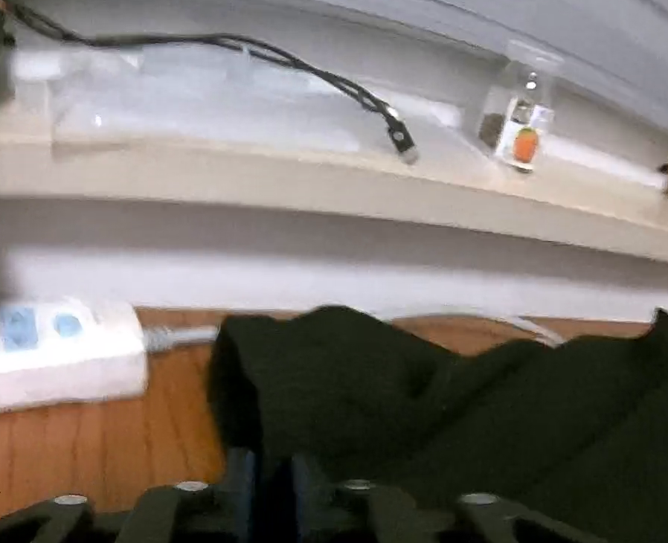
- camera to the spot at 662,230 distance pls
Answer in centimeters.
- 38.9 centimeters
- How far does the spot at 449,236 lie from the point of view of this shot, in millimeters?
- 371 millimeters
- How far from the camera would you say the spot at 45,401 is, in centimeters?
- 22.3 centimeters
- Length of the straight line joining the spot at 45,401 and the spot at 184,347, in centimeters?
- 8.6 centimeters
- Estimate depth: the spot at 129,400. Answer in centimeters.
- 24.6 centimeters
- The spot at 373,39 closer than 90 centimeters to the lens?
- yep
